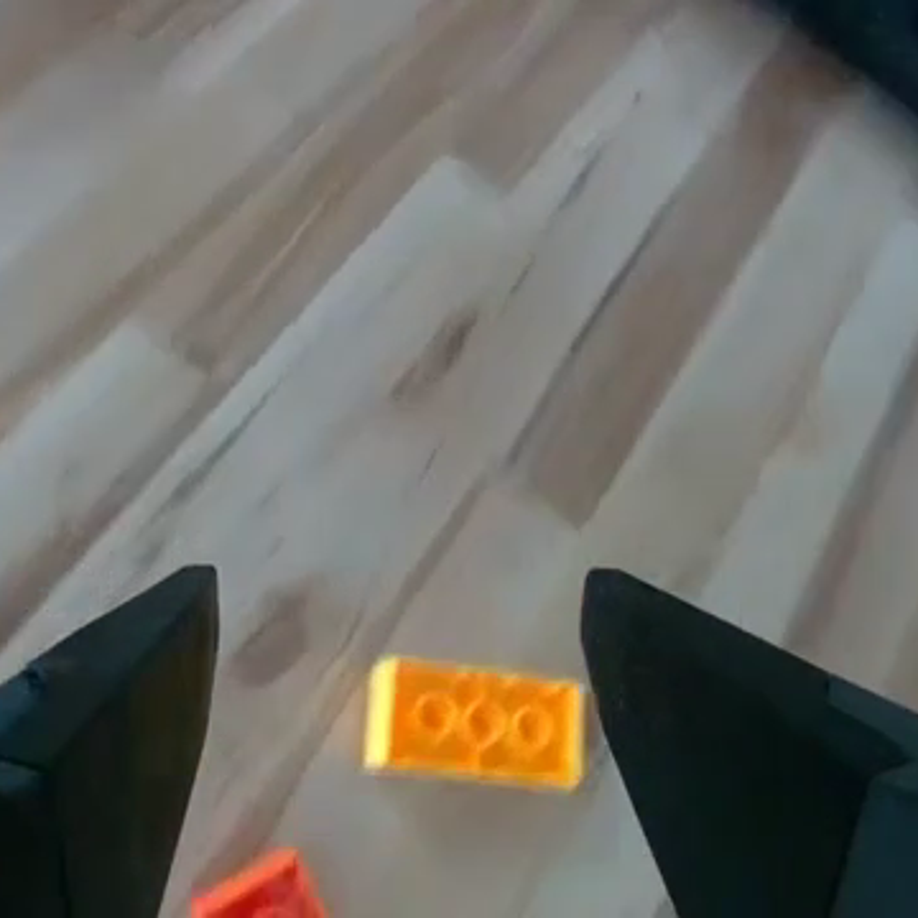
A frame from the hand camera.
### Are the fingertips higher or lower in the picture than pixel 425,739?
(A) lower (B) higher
B

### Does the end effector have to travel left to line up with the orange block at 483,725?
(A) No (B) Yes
A

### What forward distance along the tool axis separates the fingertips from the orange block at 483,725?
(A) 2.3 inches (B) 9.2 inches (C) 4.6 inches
C

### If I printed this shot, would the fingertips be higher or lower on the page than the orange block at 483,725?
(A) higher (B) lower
A

